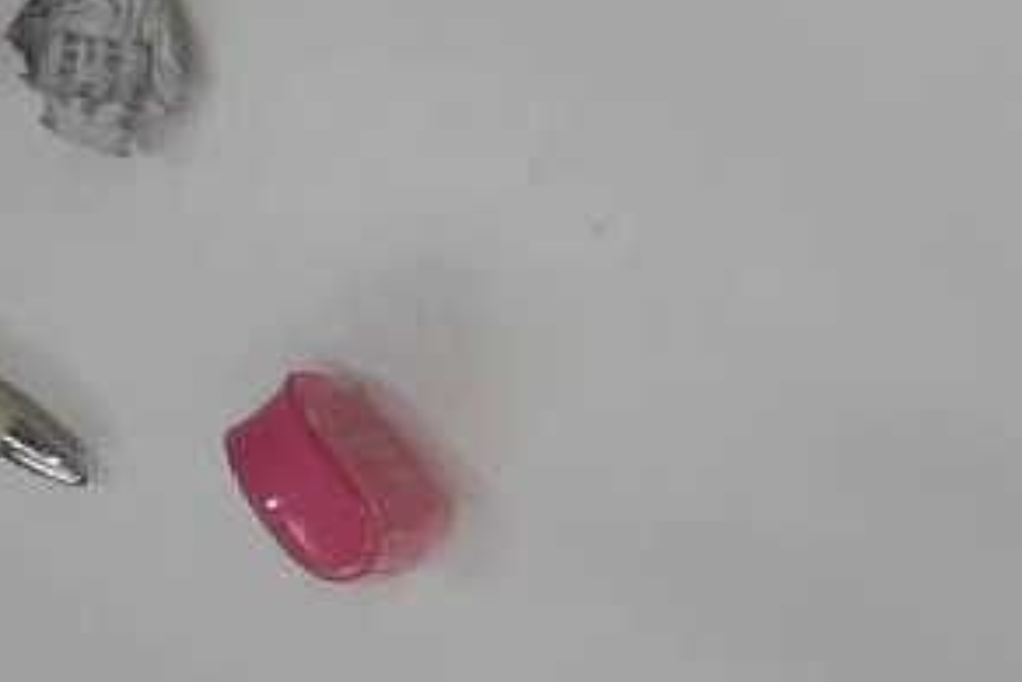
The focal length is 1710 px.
Not the length, the width: how wide is the pink sharpener?
0.039 m
What's the camera depth reading for the pink sharpener?
0.298 m
